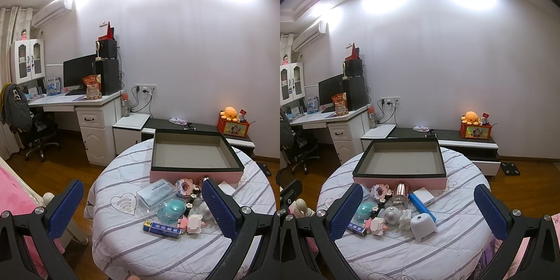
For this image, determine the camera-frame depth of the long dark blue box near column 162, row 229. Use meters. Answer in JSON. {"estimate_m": 0.243}
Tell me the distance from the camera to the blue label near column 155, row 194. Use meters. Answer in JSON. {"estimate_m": 0.311}
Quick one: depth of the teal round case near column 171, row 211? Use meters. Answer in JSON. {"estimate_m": 0.275}
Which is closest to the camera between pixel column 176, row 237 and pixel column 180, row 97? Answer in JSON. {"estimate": "pixel column 176, row 237"}
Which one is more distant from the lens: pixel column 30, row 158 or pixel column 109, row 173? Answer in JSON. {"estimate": "pixel column 30, row 158"}
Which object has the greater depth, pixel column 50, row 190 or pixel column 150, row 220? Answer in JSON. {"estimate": "pixel column 50, row 190"}
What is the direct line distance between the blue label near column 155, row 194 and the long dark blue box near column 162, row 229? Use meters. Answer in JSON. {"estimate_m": 0.087}
